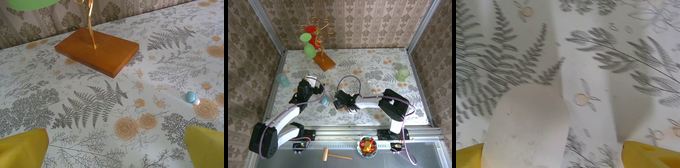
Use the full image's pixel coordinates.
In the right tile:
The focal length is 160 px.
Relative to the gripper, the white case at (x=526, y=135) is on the left.
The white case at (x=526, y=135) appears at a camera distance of 8.4 centimetres.
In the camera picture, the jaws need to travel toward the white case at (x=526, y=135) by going up.
